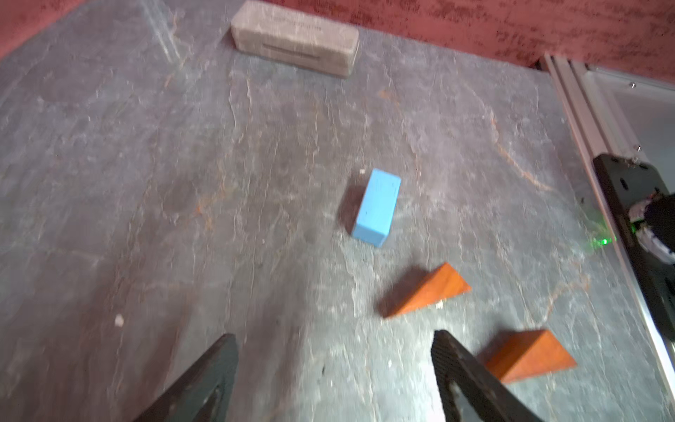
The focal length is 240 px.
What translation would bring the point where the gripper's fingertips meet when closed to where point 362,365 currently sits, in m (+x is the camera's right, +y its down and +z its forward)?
(0.020, 0.058, 0.080)

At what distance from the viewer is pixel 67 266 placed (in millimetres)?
183

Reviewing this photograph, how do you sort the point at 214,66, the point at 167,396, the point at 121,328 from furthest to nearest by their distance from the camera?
the point at 214,66 → the point at 121,328 → the point at 167,396

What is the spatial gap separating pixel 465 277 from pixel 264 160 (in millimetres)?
222

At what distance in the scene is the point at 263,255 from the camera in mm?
204

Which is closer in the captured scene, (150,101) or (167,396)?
(167,396)

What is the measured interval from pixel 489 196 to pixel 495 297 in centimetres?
10.3

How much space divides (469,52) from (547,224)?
0.334 metres

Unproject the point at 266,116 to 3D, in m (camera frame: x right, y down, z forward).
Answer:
(-0.081, -0.102, 0.278)

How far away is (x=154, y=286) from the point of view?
0.603ft

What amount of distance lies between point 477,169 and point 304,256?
221 mm

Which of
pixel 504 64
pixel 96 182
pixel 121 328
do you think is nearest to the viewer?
pixel 121 328

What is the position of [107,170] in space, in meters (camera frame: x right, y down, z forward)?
(-0.216, -0.034, 0.224)

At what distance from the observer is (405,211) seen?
0.787 feet

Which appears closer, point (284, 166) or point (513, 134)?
point (284, 166)

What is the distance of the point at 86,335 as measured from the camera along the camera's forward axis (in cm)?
16.5

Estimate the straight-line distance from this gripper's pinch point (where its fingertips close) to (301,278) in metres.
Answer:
0.108

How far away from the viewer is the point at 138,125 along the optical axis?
0.252 m

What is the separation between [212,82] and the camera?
293 millimetres

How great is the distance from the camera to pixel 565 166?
0.957 ft

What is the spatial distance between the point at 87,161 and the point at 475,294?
37.8cm

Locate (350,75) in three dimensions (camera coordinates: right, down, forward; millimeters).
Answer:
(21, -173, 329)

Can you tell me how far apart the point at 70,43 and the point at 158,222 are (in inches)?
11.29

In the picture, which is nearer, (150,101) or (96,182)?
(96,182)

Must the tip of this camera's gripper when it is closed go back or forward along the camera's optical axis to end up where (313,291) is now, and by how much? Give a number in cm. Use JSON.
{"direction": "forward", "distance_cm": 10.0}

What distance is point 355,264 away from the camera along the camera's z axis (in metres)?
0.210

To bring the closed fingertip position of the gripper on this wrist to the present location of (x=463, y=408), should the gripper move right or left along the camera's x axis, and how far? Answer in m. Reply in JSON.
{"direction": "right", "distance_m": 0.043}
